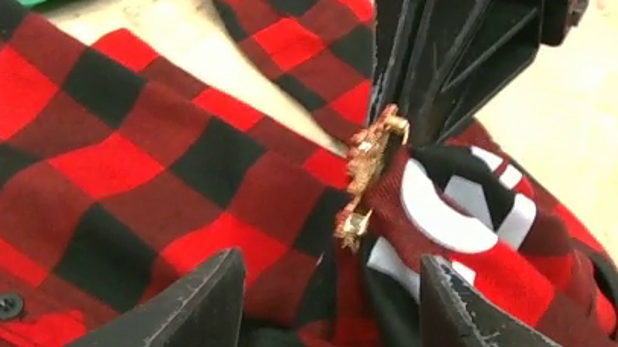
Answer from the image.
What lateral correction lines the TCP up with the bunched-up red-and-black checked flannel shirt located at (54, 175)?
13.5 cm to the left.

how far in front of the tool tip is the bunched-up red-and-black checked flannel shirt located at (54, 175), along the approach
Around 10.1 cm.

